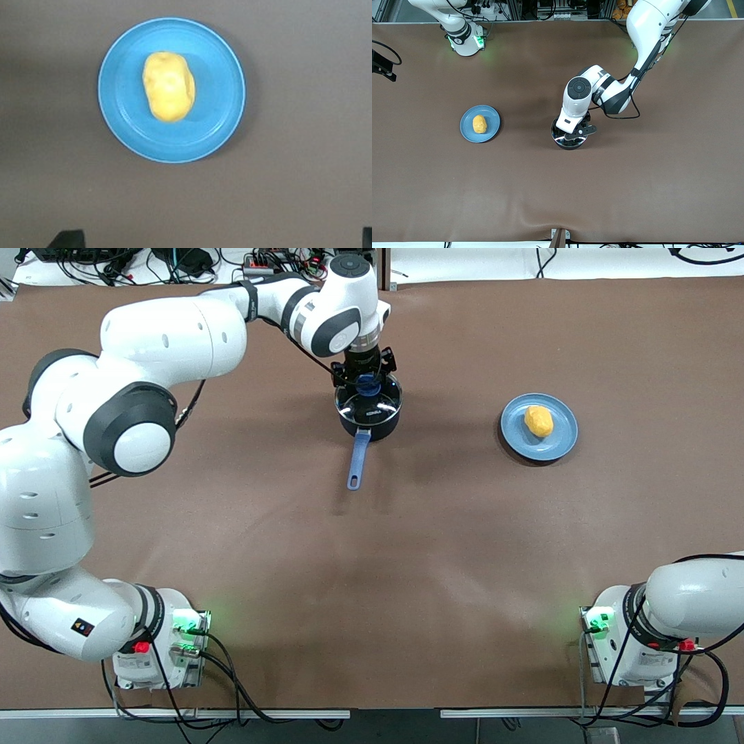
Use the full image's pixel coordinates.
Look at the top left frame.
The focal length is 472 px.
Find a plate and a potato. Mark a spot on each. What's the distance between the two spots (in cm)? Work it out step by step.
Plate: pixel (218, 112), depth ≈ 64.7 cm
Potato: pixel (167, 84), depth ≈ 59.3 cm
Gap across the image ≈ 7.2 cm
Depth gap = 64.7 − 59.3 = 5.4 cm
Straight-line distance = √(gap across the image² + depth gap²) = √(7.2² + 5.4²) = 9.0 cm
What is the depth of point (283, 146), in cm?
66.0
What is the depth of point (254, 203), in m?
0.672
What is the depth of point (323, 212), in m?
0.670
